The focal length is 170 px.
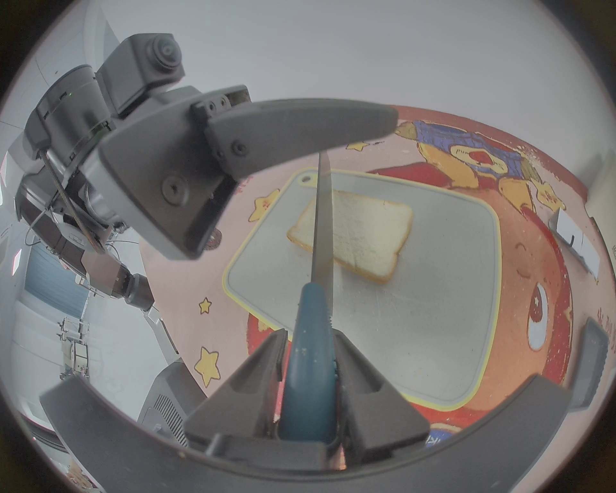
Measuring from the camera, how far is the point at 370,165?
20.4 cm

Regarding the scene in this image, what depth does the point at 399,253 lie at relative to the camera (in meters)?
0.135

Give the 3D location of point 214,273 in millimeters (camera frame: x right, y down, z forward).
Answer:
(-118, 34, 191)

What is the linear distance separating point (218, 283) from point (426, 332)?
0.214 m

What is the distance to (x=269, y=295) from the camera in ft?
0.503

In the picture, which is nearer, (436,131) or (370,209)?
(370,209)

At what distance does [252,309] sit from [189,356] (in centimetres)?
10.6

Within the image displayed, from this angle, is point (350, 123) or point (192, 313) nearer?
point (350, 123)

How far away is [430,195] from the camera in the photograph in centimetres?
15.3

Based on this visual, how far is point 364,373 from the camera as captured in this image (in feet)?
0.176

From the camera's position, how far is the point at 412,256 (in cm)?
13.0

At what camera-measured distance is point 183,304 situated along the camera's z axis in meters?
0.184

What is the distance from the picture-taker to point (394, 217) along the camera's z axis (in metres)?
0.145

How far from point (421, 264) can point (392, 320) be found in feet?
0.176

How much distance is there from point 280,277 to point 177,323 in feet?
0.531

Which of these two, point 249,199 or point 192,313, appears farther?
point 249,199

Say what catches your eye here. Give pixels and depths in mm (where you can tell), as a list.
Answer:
- knife [321, 257]
- board [437, 301]: 107 mm

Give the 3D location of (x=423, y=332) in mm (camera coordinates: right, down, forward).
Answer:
(86, 64, 100)
